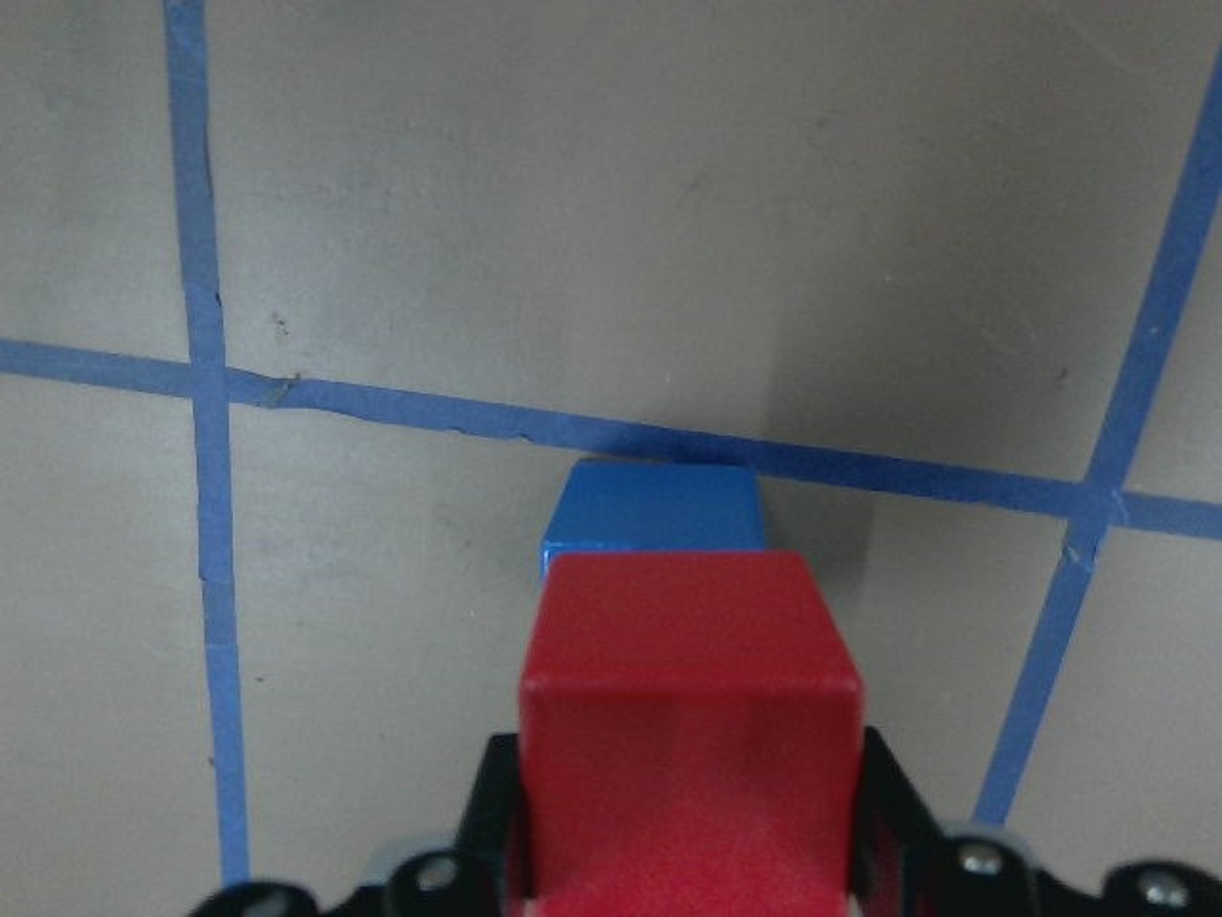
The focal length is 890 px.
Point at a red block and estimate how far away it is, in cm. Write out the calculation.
Location: (694, 682)
Endpoints: (522, 734), (862, 734)
Size in pixels = 862 - 522 = 340 px
Actual size ~ 5.0 cm
Depth = focal length * actual size / size in pixels = 890 * 5.0 / 340 = 13.1 cm
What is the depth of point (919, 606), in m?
0.243
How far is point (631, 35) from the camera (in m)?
0.201
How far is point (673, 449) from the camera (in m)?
0.234
